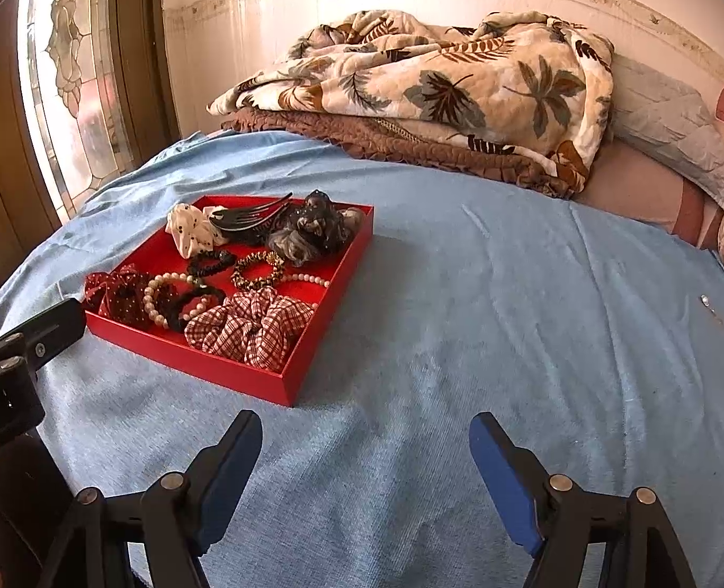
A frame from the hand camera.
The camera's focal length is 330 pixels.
(1) Is the surface at 213,213 further away from the camera than the surface at 355,324? True or false?
Solution: True.
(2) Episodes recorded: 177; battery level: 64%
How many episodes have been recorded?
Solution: 177 episodes
(3) Depth to the bed @ 503,332, please. Give it in meters.
Solution: 0.257
(4) what is distance of the surface at 267,90 to the camera
Give it in meters.
Solution: 0.633
(5) Not the pixel distance, the real one: how far is the bed @ 503,332 from the surface at 355,324? Give it in meters.
Solution: 0.127
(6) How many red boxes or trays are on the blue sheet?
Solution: There is one.
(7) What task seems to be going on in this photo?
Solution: Hair accessories seem to be being sorted or tidied in a shallow box.
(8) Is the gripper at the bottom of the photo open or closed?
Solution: Wide open
